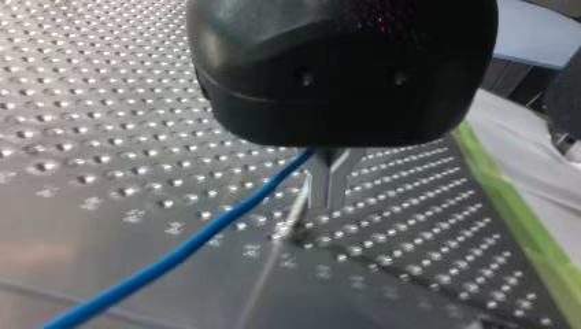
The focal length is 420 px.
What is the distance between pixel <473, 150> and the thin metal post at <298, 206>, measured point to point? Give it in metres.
approx. 0.326 metres
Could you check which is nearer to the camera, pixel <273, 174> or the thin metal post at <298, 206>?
the thin metal post at <298, 206>
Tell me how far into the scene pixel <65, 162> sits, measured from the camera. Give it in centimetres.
approx. 21.6 centimetres
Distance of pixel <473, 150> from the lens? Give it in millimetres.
approx. 478 millimetres
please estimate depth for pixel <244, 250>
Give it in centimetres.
approx. 21.2 centimetres
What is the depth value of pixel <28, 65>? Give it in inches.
approx. 10.8 inches
